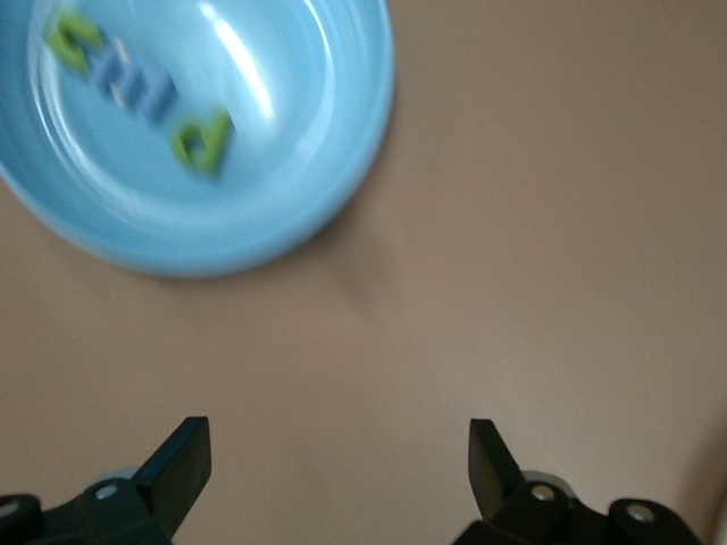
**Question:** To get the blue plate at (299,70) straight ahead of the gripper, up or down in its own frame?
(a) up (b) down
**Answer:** a

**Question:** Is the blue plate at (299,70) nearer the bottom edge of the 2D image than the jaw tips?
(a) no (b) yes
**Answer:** a

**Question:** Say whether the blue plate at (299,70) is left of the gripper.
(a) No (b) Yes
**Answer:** b

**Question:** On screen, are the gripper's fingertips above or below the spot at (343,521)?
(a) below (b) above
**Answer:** b

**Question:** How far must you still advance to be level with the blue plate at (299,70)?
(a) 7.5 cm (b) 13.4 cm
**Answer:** a

